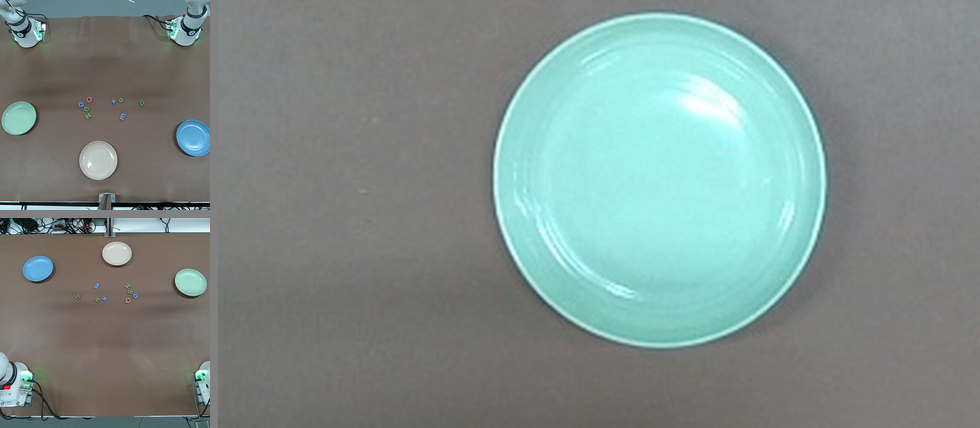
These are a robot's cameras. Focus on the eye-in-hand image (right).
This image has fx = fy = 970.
Looking at the picture, what's the actual width of the pale green plate seen at column 658, row 181? Use a full sentence.
=> For the pale green plate seen at column 658, row 181, the width is 19.8 cm.
Compute the depth of the pale green plate seen at column 658, row 181 in camera coordinates. Use a full sentence.
=> The camera's distance to the pale green plate seen at column 658, row 181 comes out to 59.9 cm.
